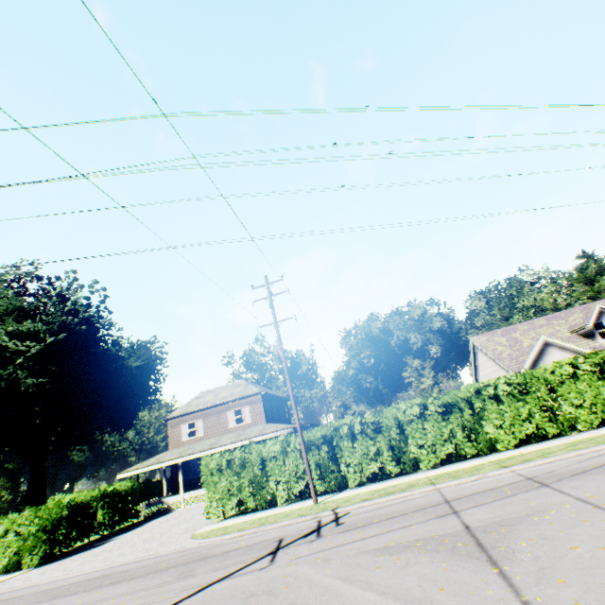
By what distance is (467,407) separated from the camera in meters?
15.1

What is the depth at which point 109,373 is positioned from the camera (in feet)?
148

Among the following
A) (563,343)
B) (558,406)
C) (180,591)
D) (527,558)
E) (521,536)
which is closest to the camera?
(527,558)

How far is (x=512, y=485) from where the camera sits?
9391mm

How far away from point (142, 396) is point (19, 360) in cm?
1693

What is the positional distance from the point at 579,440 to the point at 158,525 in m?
24.1

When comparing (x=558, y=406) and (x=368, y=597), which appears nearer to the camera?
(x=368, y=597)

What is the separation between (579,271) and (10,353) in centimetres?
10665

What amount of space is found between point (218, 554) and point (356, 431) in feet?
25.7

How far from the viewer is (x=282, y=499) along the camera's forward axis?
1498 centimetres

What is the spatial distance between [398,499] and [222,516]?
36.4 ft

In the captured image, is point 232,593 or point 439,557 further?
point 232,593

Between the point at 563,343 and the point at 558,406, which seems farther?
the point at 563,343

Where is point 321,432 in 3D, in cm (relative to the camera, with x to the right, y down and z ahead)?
(103, 692, 1611)

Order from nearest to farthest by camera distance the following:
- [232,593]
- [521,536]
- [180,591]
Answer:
[521,536], [232,593], [180,591]

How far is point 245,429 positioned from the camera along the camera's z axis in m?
28.9

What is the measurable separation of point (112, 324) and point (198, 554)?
192ft

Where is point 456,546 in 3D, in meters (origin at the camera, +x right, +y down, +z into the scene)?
(3.27, 5.21, 6.45)

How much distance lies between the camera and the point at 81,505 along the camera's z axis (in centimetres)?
2048

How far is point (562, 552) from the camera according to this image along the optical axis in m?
5.22

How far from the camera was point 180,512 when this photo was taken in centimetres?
2341

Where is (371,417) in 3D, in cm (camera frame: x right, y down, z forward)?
(370, 612, 1612)

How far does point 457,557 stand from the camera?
601 centimetres
